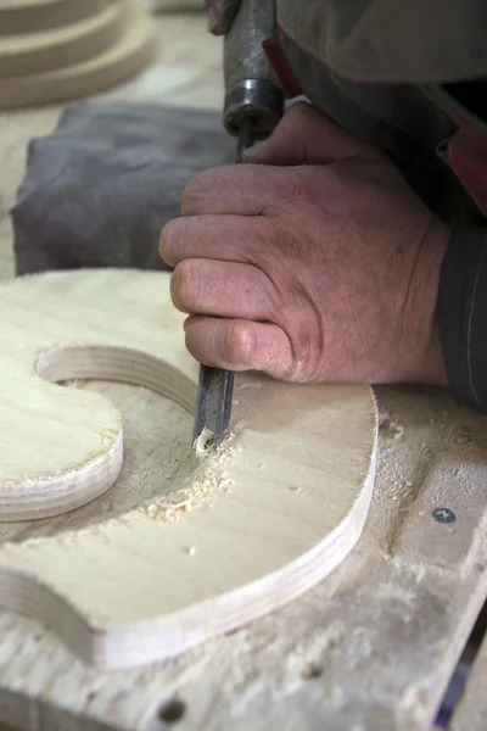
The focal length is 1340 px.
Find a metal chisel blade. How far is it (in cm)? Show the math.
Location: (217, 378)
Edge pixels: (205, 448), (248, 122)
Apparent size = sqrt((248 - 205)^2 + (448 - 122)^2) = 329 px
Actual size ≈ 14.0 cm
Distance = focal length * actual size / apparent size = 1340 * 14.0 / 329 = 57.0 cm
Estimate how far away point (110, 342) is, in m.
0.64
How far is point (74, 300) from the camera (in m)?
0.67
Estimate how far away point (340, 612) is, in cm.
50.1
